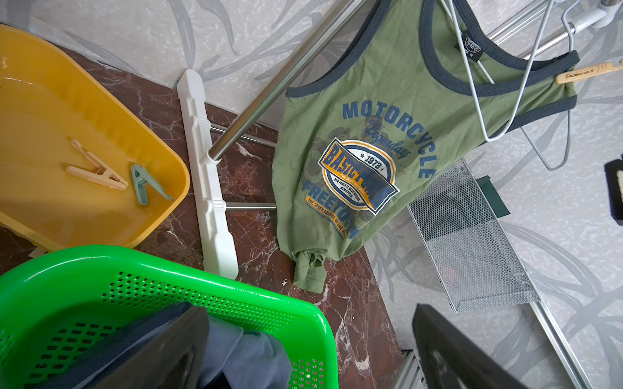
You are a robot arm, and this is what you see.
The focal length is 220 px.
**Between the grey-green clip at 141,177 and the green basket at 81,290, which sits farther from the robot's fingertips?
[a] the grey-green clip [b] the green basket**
[a]

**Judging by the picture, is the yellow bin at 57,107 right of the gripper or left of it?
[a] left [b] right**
[a]

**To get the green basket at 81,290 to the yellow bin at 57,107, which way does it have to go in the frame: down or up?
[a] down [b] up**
[b]

